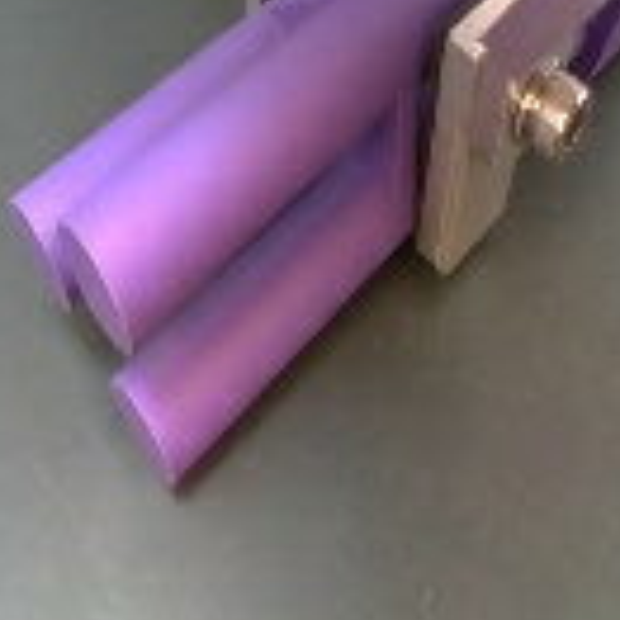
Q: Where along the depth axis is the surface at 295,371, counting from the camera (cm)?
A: 13.3 centimeters
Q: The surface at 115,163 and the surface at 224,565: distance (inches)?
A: 2.0 inches
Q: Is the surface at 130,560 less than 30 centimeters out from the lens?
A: yes
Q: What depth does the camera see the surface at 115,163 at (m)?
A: 0.117 meters
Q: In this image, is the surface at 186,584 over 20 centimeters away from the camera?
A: no
